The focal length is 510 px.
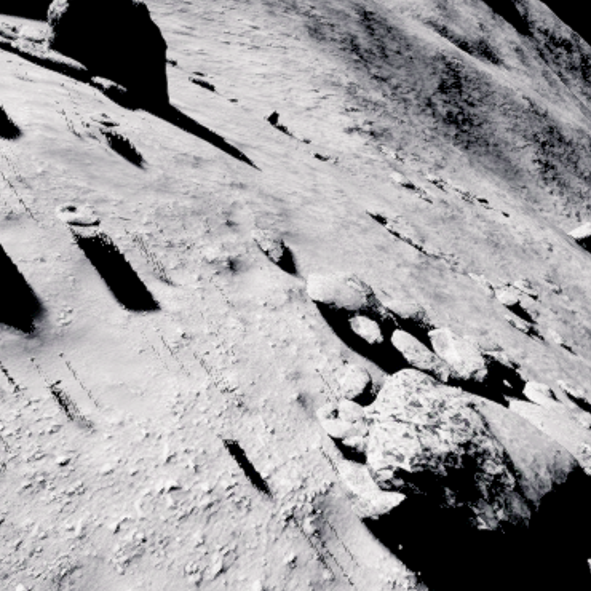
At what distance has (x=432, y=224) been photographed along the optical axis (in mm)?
21391

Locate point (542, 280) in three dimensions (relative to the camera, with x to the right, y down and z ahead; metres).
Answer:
(10.64, -0.61, 23.80)

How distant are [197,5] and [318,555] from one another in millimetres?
45001

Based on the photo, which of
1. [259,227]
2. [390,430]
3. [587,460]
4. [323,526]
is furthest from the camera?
[259,227]

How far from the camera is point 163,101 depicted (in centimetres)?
1432

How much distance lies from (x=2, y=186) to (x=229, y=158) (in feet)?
22.8

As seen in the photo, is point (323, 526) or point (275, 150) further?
point (275, 150)

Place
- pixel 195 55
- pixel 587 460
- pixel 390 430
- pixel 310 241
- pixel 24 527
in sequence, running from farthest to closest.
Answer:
pixel 195 55 → pixel 310 241 → pixel 587 460 → pixel 390 430 → pixel 24 527

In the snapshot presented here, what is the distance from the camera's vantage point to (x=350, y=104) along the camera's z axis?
39368 mm

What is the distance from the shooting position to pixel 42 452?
3.91 metres

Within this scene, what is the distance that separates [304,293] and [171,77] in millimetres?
18889

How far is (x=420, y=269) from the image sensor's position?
13.5 meters

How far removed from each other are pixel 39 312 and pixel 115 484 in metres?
2.18

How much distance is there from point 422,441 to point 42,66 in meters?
12.8

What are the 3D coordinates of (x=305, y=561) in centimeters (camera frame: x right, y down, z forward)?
(7, 222, 421)

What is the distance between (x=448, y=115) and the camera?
6636 centimetres

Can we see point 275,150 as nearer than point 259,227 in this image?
No

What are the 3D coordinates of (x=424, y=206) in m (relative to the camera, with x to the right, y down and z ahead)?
(5.64, -3.94, 23.94)

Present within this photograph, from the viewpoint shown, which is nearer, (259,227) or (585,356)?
(259,227)

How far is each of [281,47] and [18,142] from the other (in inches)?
1580

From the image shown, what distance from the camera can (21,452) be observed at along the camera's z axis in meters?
3.83

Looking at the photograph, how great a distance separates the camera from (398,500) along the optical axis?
436 cm

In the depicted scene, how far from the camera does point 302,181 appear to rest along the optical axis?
1535 cm
